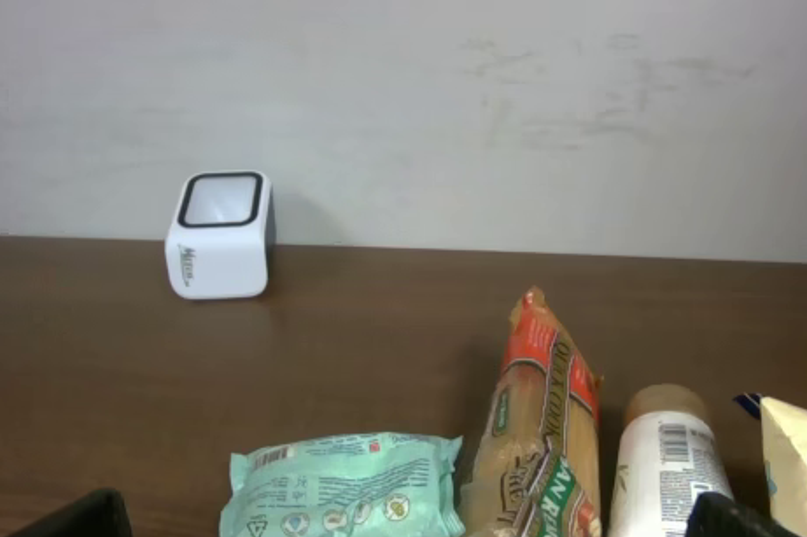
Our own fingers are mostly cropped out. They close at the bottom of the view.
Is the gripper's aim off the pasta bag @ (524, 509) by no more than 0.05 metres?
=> nope
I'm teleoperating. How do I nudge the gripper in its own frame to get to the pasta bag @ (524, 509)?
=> right by 0.050 metres / down by 0.104 metres / forward by 0.112 metres
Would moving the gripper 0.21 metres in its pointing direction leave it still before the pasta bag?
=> nope
